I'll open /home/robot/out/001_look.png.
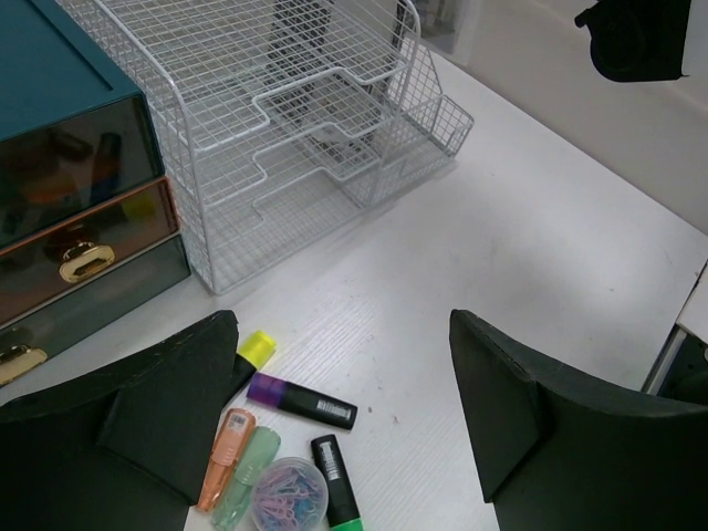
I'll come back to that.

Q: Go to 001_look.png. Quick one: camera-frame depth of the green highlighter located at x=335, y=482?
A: ~0.374 m
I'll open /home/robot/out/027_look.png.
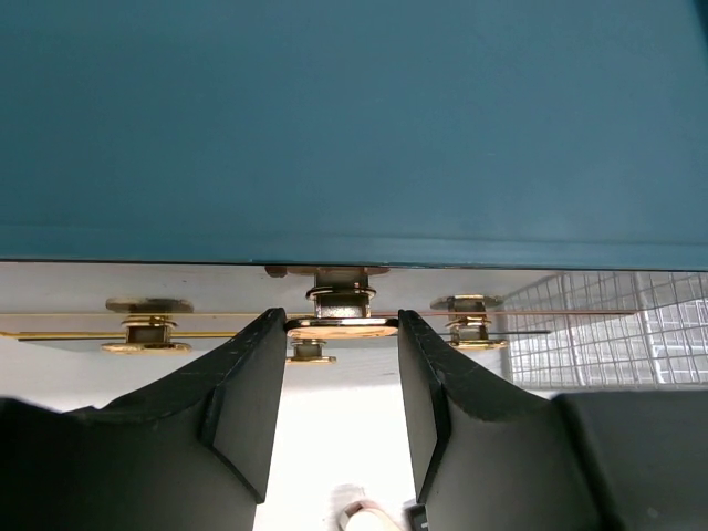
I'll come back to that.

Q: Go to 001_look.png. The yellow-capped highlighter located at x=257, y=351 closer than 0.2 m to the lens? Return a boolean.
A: false
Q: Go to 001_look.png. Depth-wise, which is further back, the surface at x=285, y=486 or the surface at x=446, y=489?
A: the surface at x=446, y=489
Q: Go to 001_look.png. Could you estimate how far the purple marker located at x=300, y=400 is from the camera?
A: ~0.405 m
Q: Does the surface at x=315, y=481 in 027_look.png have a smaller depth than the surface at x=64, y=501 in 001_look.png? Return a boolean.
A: false
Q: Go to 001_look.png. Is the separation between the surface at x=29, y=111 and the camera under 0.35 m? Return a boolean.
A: true
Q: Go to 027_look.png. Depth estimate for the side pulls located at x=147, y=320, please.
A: ~0.201 m
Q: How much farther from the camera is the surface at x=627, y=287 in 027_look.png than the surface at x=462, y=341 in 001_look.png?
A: 0.030 m
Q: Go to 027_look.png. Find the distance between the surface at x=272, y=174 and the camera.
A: ~0.123 m
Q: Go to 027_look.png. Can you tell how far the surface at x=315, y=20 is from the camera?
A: ~0.141 m
